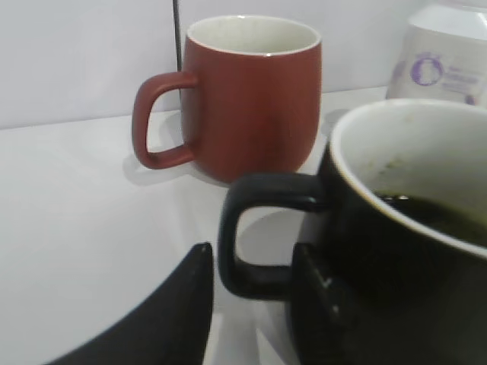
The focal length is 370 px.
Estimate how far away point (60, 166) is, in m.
0.243
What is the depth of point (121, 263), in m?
0.180
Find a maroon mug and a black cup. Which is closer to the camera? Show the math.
Maroon mug: at (244, 94), depth ≈ 19.6 cm
Black cup: at (396, 251), depth ≈ 9.0 cm
Comparison: 9.0 < 19.6
Closer: black cup
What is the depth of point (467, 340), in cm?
9.2
